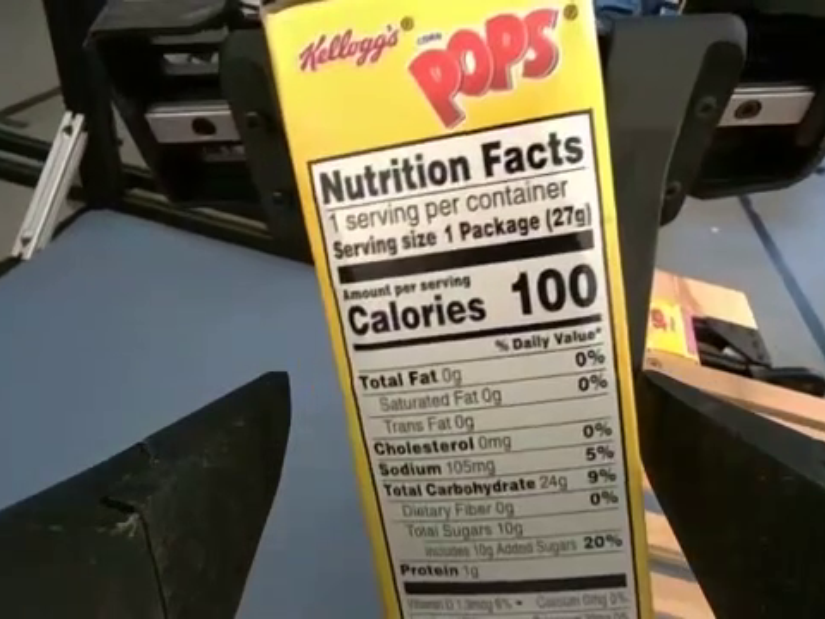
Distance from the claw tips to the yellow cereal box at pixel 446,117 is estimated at 58mm.
